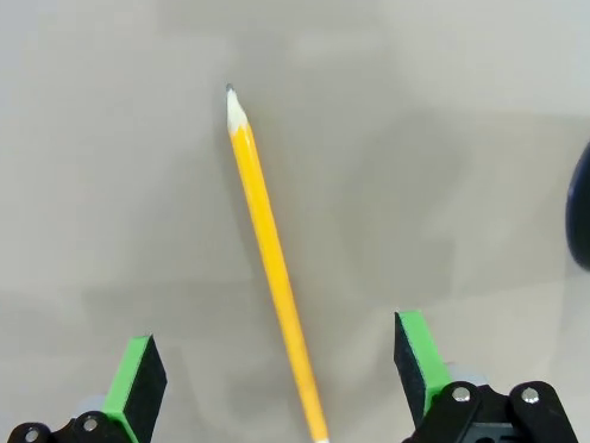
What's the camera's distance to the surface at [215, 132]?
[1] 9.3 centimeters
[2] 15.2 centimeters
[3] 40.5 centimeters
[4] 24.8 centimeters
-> [2]
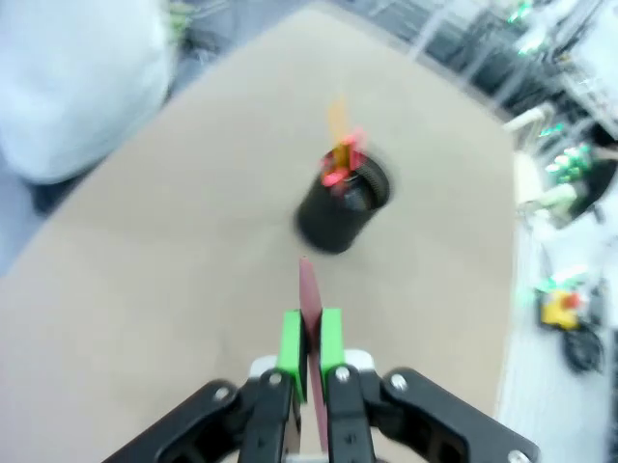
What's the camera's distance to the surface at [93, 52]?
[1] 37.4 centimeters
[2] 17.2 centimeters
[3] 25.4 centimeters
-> [1]
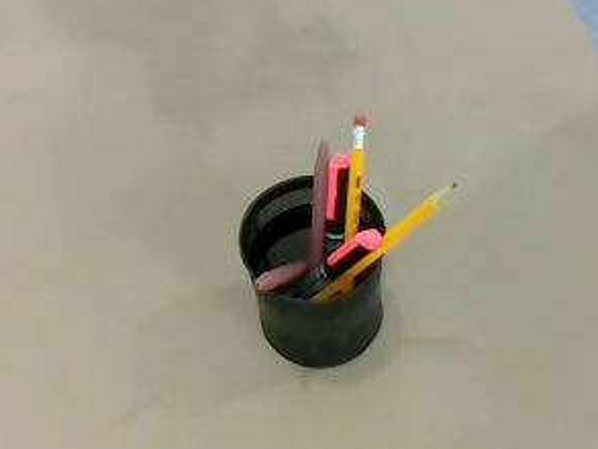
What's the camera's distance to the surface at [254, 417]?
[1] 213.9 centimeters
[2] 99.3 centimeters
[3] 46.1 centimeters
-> [3]
